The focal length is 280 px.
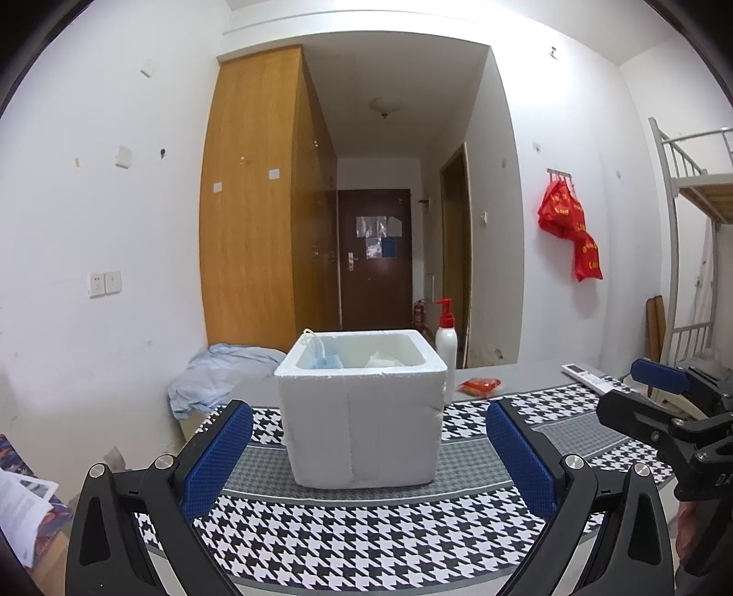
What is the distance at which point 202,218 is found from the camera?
54.24 inches

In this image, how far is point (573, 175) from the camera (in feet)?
4.057

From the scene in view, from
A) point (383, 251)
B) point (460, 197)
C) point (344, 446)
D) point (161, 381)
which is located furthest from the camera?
point (383, 251)

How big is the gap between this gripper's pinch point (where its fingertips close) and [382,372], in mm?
145

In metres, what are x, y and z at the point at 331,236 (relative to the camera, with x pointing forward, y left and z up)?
(3.171, 0.436, 0.955)

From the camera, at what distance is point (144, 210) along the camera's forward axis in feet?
2.922

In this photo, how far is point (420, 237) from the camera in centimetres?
386.1

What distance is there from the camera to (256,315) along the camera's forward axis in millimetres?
1504

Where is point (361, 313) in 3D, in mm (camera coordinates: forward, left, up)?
(4064, 105, 80)

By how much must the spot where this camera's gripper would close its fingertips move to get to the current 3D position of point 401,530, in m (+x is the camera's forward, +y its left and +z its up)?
(0.106, -0.035, -0.189)

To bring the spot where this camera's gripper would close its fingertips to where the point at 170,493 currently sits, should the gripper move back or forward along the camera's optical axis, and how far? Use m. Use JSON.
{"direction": "back", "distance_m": 0.080}

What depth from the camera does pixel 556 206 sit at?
46.85 inches

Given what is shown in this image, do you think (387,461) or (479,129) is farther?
(479,129)

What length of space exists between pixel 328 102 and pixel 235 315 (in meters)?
2.102

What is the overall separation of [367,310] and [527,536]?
3882 millimetres

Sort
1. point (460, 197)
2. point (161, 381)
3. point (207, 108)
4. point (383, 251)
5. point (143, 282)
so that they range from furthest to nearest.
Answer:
point (383, 251) > point (460, 197) > point (207, 108) > point (161, 381) > point (143, 282)

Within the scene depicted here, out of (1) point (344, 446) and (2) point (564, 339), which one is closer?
(1) point (344, 446)

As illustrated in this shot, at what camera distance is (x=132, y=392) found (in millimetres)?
835

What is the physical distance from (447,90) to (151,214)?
7.713ft

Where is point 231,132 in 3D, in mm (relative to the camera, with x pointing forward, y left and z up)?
(1271, 826, 1116)

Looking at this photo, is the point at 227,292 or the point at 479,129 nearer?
the point at 227,292

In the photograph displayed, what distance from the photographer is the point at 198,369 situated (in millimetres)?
1244

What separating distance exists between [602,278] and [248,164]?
2.212m

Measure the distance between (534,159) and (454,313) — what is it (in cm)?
192.3

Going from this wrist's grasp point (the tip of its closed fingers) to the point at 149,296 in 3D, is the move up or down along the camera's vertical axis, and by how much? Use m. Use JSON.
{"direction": "up", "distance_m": 0.135}

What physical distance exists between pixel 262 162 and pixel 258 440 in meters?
1.477

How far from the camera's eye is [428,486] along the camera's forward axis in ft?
0.991
